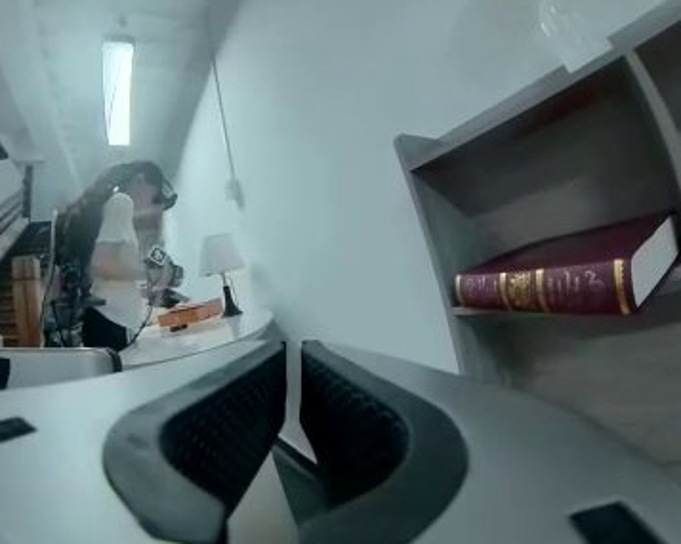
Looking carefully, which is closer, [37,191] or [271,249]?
[271,249]

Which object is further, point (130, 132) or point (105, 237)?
point (130, 132)

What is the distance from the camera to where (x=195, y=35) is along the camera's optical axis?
1.527m

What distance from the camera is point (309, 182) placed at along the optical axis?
85.7 centimetres

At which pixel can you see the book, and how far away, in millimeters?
(557,285), 245 millimeters

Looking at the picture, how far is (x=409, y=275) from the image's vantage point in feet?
2.127

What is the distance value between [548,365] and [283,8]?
4.183 ft

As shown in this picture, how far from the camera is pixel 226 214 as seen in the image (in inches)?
56.70

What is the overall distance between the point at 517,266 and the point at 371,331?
507 millimetres

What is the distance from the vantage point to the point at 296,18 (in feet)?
2.372

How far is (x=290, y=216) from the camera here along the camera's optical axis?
0.972 meters

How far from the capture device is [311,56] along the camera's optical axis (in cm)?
71.9

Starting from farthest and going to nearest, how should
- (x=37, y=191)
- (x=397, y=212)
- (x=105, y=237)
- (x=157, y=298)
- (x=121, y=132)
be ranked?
(x=37, y=191)
(x=121, y=132)
(x=157, y=298)
(x=105, y=237)
(x=397, y=212)

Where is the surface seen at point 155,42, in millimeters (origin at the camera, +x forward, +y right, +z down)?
(1474, -1415, -1707)

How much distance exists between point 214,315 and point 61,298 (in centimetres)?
68.8

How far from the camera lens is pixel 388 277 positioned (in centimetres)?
69.8

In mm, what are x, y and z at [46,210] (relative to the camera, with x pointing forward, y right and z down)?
(3206, -4702, -695)

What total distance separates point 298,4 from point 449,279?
979 millimetres
